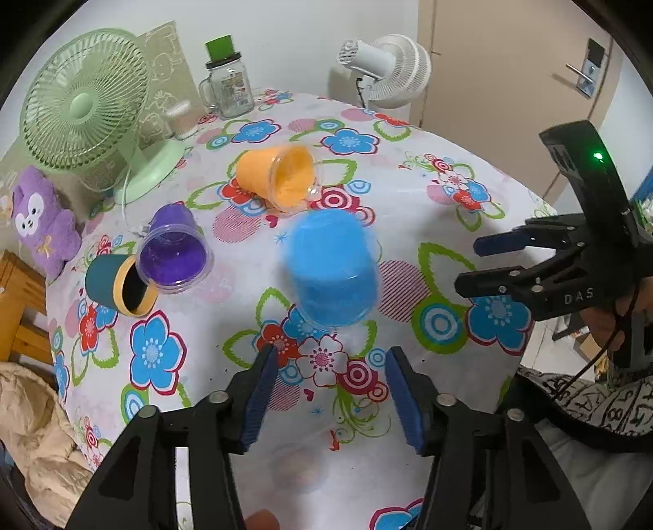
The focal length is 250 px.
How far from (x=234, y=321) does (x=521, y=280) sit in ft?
0.755

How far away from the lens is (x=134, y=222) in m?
0.299

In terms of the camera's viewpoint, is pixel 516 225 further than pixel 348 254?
Yes

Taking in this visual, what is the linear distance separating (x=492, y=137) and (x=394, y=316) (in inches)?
49.48

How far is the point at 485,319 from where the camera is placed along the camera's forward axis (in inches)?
7.91

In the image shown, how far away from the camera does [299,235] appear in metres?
0.153

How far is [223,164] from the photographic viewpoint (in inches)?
12.92

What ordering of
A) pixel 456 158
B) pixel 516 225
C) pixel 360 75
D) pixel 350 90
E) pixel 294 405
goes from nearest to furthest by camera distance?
pixel 294 405
pixel 516 225
pixel 456 158
pixel 360 75
pixel 350 90

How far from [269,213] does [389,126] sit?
257 millimetres

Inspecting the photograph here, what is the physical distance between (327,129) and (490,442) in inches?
16.67

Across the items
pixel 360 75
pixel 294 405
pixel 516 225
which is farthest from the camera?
pixel 360 75

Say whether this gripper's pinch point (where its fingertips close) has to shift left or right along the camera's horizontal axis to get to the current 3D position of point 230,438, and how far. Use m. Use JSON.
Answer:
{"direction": "left", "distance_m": 0.030}

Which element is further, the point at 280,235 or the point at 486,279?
the point at 280,235

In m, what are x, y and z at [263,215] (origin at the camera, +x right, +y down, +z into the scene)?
(-0.075, -0.079, 0.271)

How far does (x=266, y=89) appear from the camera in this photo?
47.4cm

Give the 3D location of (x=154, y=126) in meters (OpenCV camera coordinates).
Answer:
(-0.387, -0.351, 0.370)

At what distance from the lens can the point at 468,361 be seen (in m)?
0.186

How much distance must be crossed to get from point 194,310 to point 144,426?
0.613 feet

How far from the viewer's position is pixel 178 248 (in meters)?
0.259

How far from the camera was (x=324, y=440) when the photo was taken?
0.556ft

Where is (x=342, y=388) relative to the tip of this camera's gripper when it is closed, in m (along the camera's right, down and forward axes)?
(0.011, 0.048, 0.057)

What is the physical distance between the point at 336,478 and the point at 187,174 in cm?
44.3

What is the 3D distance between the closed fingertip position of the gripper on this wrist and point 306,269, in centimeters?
4.7

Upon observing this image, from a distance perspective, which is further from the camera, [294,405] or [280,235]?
[280,235]

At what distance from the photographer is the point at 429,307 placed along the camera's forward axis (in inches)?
8.32

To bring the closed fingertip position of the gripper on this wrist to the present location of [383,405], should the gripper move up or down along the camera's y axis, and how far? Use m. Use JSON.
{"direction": "down", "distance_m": 0.060}

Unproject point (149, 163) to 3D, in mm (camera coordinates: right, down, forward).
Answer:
(-334, -225, 336)
